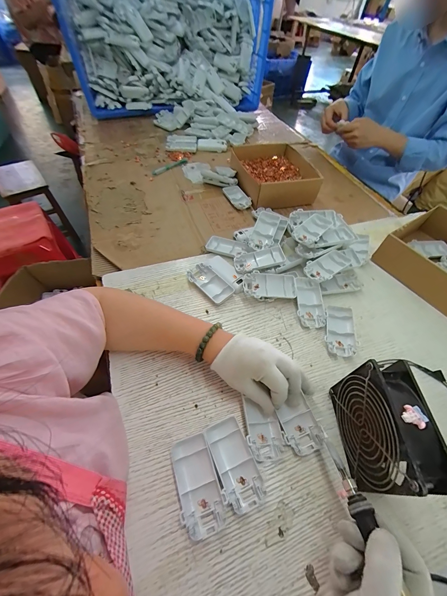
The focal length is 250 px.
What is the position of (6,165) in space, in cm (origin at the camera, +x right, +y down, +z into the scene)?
(-95.4, -58.3, 109.5)

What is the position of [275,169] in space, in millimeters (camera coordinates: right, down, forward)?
(150, -366, 711)

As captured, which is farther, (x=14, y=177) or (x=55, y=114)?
(x=55, y=114)

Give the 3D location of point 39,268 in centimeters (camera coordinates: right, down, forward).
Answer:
(-51.5, -8.2, 69.5)

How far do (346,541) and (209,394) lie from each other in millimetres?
205

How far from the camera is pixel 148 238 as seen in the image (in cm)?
55.0

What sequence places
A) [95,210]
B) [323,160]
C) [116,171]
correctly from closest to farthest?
[95,210] < [116,171] < [323,160]

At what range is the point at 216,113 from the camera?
87.5 centimetres

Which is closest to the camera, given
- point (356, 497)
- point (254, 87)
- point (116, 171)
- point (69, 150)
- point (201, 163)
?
point (356, 497)

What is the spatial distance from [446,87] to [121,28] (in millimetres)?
969

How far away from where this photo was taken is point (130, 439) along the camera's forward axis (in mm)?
318

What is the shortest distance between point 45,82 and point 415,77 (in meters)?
1.847

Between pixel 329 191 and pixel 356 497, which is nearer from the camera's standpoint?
pixel 356 497

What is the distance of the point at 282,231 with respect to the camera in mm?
526

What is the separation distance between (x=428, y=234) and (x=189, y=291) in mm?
566

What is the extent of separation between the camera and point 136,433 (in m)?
0.322

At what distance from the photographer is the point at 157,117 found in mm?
903

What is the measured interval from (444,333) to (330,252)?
0.782ft

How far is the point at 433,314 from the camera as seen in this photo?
0.460m

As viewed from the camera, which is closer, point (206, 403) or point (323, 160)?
point (206, 403)

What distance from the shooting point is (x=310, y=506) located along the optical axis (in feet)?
0.945

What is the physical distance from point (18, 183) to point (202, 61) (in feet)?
3.152

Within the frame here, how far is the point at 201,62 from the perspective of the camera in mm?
941
